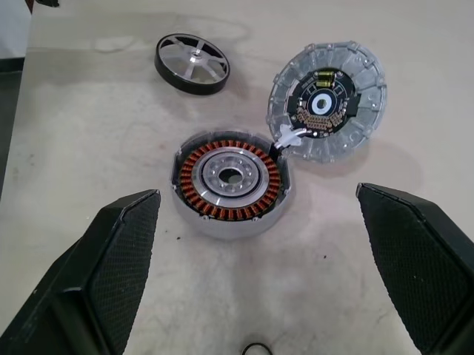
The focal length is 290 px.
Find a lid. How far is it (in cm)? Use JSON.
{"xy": [328, 99], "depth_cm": 22.0}
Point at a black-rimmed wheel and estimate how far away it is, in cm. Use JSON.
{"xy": [191, 64], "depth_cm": 31.1}
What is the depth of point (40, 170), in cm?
24.6
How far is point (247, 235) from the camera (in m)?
0.21
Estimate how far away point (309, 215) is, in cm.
23.1
